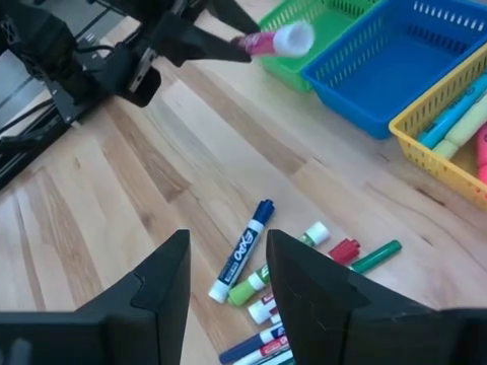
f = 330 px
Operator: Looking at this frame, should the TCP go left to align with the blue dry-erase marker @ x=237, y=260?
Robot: no
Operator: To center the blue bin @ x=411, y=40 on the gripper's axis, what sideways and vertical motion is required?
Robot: right by 24.1cm / up by 8.0cm
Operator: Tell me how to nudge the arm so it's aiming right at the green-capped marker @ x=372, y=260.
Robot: right by 14.8cm / down by 11.3cm
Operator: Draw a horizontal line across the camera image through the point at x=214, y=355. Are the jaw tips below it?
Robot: no
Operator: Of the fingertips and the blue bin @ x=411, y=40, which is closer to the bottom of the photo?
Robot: the fingertips
